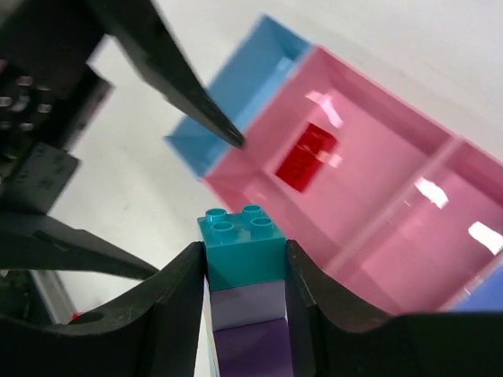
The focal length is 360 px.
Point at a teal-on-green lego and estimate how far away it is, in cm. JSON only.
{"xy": [245, 243], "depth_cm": 13.5}
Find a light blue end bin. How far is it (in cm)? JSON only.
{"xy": [261, 63], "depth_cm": 39.4}
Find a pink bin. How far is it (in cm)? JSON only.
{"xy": [401, 207], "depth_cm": 27.4}
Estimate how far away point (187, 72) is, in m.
0.18
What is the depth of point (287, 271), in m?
0.13
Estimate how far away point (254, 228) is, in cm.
14.1
